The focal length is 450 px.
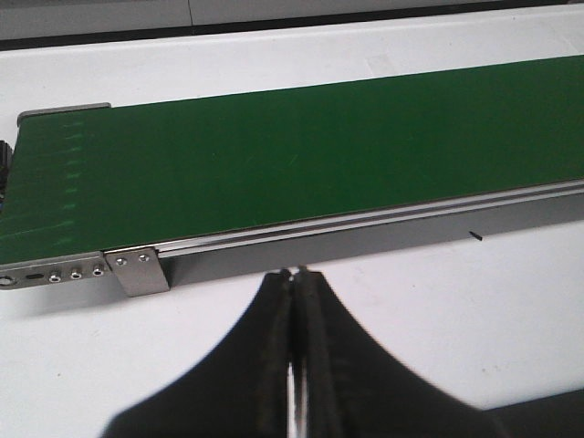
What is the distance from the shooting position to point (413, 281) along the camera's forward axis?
385 mm

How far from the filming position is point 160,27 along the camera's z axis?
0.580 m

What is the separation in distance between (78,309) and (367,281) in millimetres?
238

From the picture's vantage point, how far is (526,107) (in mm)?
416

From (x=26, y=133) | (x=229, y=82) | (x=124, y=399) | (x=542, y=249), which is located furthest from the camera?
(x=229, y=82)

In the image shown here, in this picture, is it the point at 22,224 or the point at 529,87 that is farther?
the point at 529,87

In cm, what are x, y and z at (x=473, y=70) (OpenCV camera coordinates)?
(17.8, -12.6, 44.5)

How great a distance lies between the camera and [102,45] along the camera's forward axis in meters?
0.566

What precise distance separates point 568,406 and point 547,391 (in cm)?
1.6

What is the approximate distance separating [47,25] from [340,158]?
0.419m

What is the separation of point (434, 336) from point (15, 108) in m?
0.486

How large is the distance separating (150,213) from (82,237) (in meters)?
0.048

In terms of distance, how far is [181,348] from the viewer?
0.346 metres

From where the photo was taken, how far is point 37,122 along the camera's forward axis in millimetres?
389

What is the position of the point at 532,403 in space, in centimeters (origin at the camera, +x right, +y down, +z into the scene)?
(17.5, 15.0, 32.9)

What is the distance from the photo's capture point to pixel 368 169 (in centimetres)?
36.8

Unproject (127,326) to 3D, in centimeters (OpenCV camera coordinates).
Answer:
(-13.1, 10.1, 35.5)

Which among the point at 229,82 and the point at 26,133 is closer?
the point at 26,133

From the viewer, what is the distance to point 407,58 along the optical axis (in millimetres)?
568

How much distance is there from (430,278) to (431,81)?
0.189 meters

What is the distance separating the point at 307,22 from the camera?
1.996 feet

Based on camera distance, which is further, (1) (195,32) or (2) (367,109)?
(1) (195,32)

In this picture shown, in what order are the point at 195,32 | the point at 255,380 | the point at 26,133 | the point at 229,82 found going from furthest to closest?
the point at 195,32
the point at 229,82
the point at 26,133
the point at 255,380
